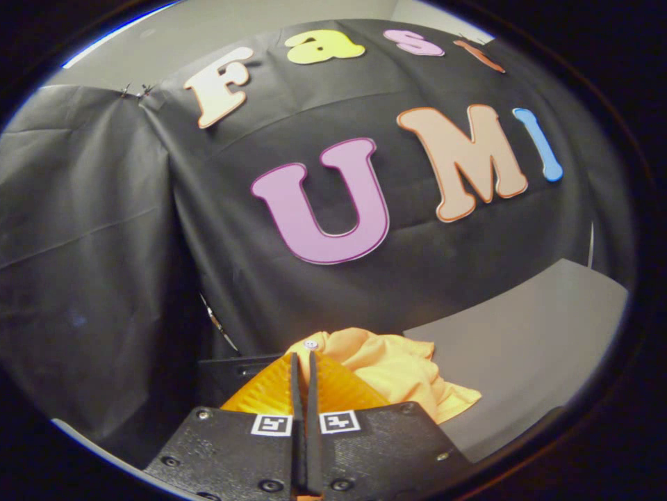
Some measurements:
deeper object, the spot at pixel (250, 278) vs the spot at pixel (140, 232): the spot at pixel (250, 278)
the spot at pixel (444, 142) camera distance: 42 centimeters
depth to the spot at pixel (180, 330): 40 centimeters
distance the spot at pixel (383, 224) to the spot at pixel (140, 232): 56 centimeters
